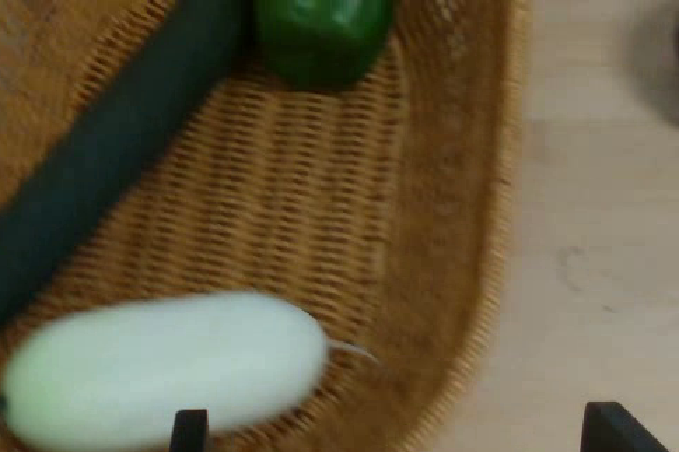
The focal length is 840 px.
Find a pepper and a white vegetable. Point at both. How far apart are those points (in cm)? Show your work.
Pepper: pixel (322, 31), depth ≈ 38.3 cm
White vegetable: pixel (163, 370), depth ≈ 32.5 cm
Offset across the image ≈ 16.4 cm
Depth offset = 38.3 − 32.5 = 5.8 cm
Straight-line distance = √(offset across the image² + depth offset²) = √(16.4² + 5.8²) = 17.4 cm
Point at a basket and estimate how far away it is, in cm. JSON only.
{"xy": [422, 252], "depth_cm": 38.8}
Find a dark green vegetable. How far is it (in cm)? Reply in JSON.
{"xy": [59, 210], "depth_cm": 36.1}
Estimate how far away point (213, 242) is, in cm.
41.0
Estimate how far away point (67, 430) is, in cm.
32.5
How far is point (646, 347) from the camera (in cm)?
36.9
